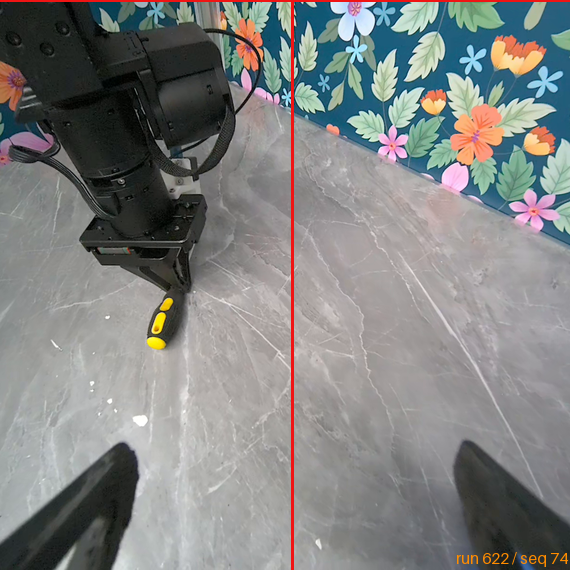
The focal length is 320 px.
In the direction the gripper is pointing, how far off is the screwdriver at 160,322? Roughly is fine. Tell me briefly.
21 centimetres ahead.
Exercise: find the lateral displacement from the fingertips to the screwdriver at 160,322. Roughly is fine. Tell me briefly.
About 13 centimetres left, I think.
